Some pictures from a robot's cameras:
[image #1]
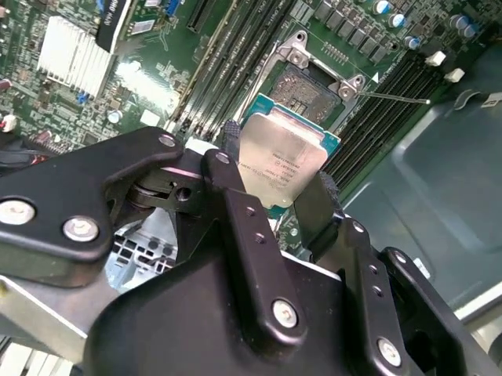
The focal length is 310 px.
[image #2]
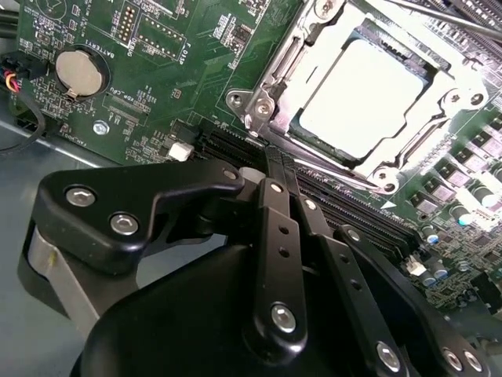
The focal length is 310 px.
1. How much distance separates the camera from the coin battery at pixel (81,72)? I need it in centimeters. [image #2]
14 cm
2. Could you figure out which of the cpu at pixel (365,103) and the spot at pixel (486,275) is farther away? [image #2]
The spot at pixel (486,275)
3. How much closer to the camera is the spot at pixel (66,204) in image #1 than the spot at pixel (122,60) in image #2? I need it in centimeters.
7 cm
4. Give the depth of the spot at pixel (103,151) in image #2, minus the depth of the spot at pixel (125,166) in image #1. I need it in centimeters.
8 cm
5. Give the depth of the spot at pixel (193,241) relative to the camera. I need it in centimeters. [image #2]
11 cm
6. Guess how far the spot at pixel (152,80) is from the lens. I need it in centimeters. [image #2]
14 cm
